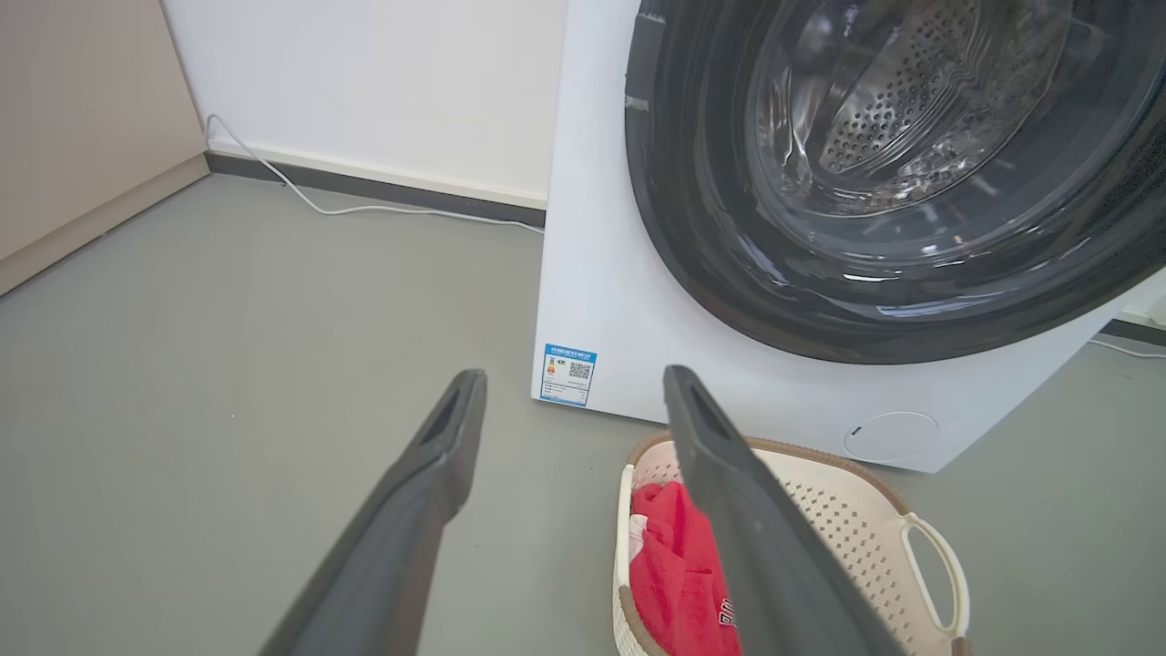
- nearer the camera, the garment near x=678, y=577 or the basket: the garment
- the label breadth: 2.5 inches
